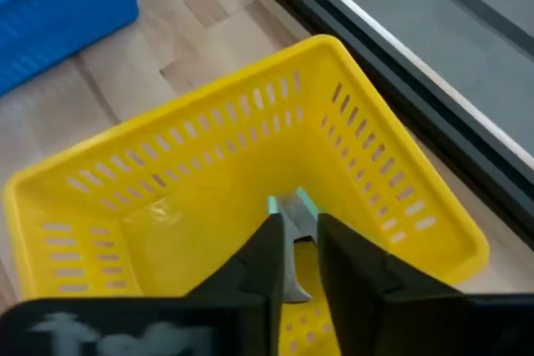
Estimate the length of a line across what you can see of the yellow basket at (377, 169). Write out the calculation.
Actual size ≈ 16.1 cm
Opposite edges: (14, 176), (426, 157)
Size in pixels = √((426 - 14)² + (176 - 157)²) = 412 px
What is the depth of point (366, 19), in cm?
19.8
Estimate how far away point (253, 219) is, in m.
0.172
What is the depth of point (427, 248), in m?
0.132
